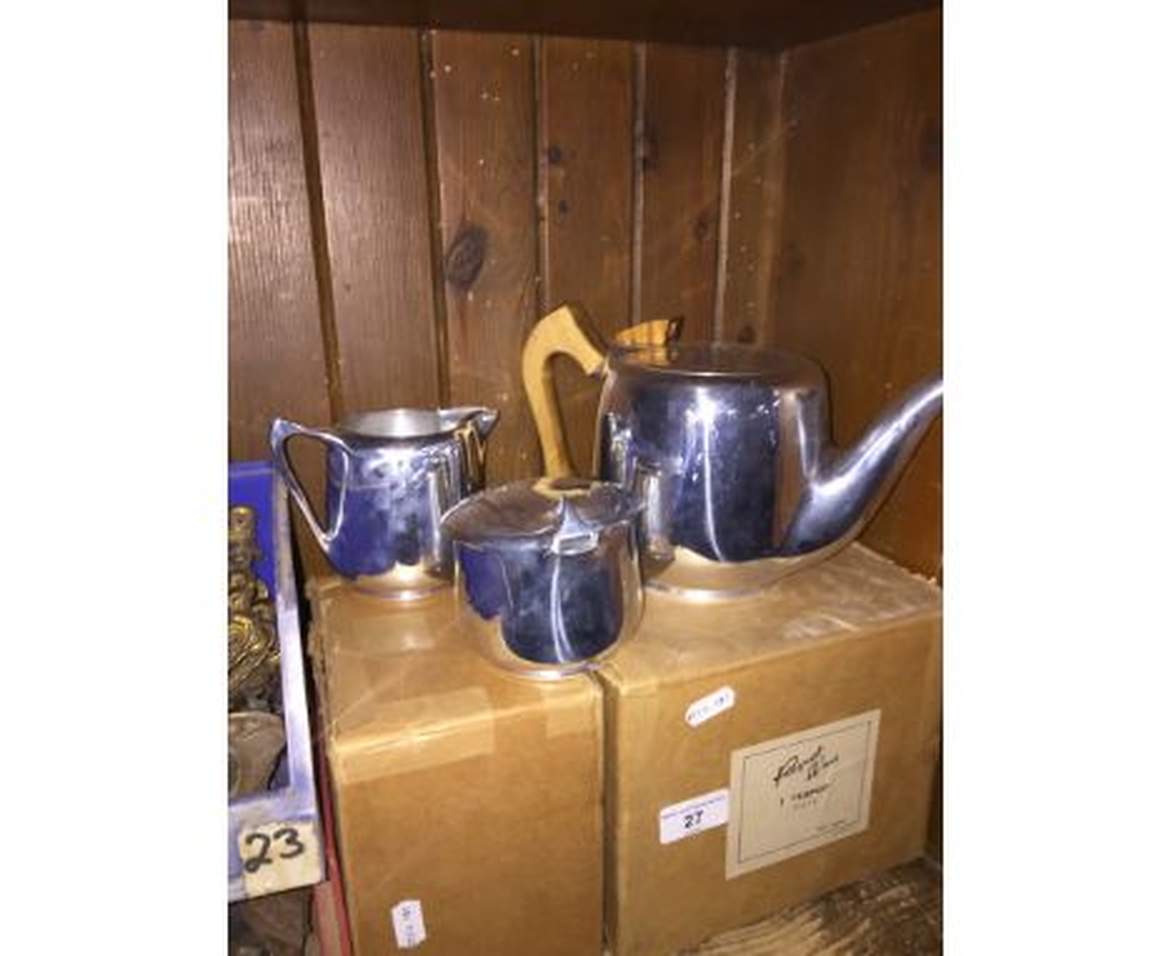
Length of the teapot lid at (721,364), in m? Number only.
0.117
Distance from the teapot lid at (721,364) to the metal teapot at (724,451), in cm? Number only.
5.7
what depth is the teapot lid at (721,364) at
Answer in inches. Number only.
23.6
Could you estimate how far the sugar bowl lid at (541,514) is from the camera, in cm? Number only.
53.2
